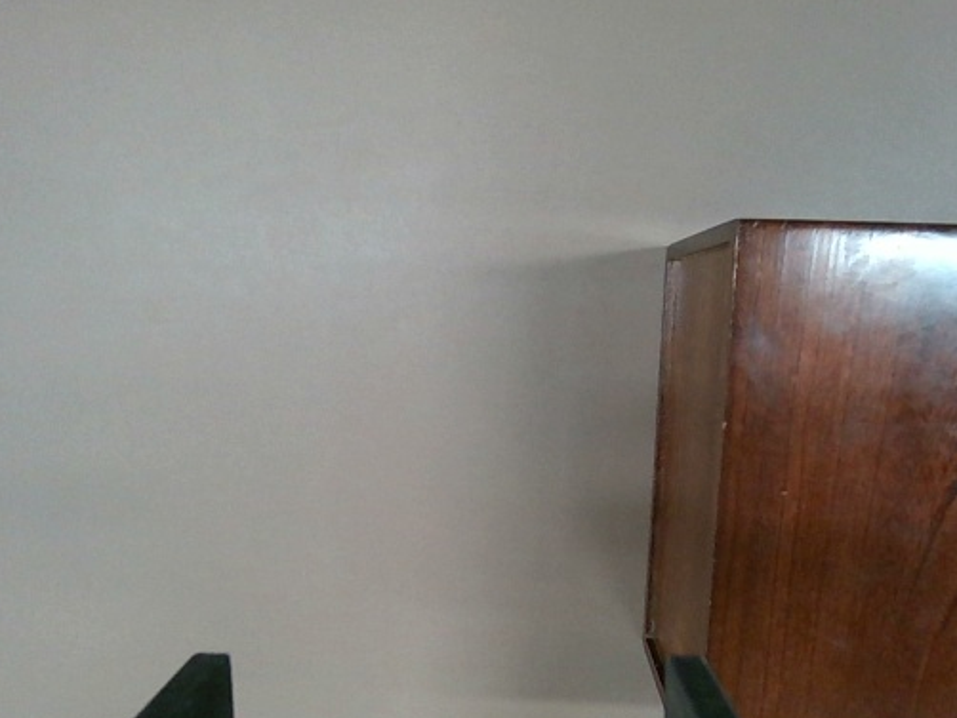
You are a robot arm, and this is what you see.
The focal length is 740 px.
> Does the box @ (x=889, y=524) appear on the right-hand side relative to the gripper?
Yes
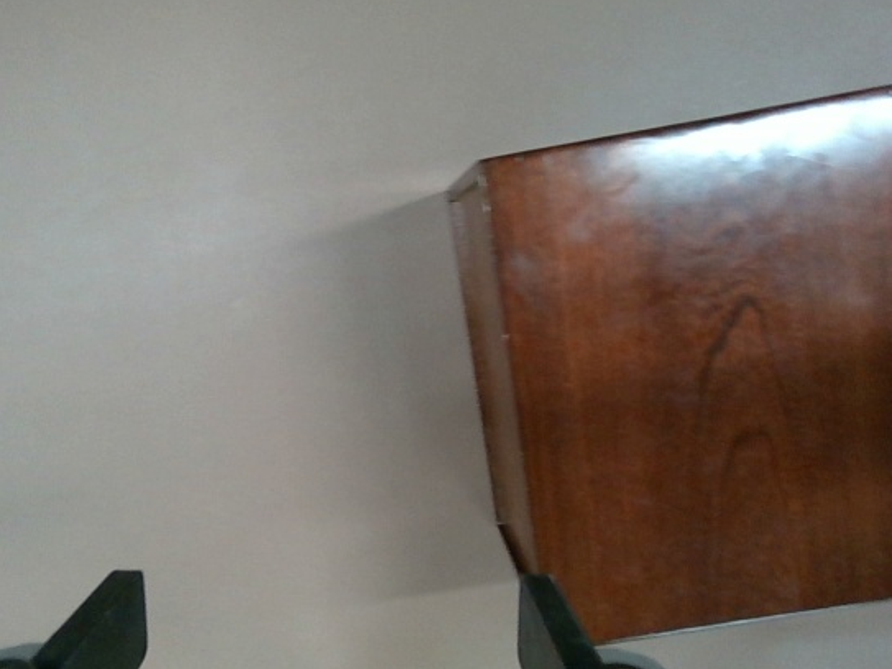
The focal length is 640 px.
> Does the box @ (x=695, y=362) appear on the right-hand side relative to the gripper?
Yes
